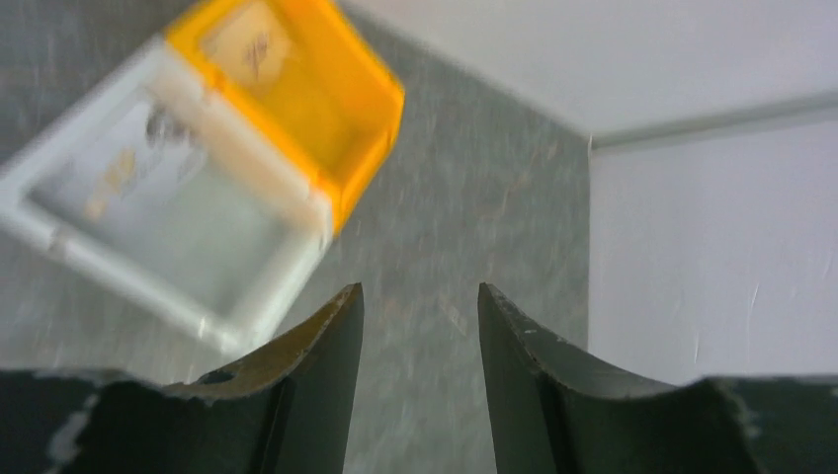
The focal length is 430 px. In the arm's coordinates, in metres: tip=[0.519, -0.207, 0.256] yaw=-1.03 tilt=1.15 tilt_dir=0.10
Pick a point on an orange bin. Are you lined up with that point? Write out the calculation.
Orange bin: at (287, 70)
Going straight down, the gripper lands at: (202, 285)
Gap right in the picture ≈ 0.047 m
Gap up in the picture ≈ 0.174 m
Picture right, in the arm's axes = (cos(yaw), sin(yaw)) = (cos(-1.03), sin(-1.03)) = (0.515, -0.857)
Picture up, in the arm's axes = (-sin(yaw), cos(yaw)) = (0.857, 0.515)
Move = gap right · picture right + gap up · picture up = 0.047 · (0.515, -0.857) + 0.174 · (0.857, 0.515) = (0.173, 0.049) m
Target = tip + move = (0.519, -0.207) + (0.173, 0.049) = (0.692, -0.158) m
Length of the move = √(0.173² + 0.049²) = 0.180 m
Lined up (within 0.02 m)? 0.180 ≥ 0.02, so no
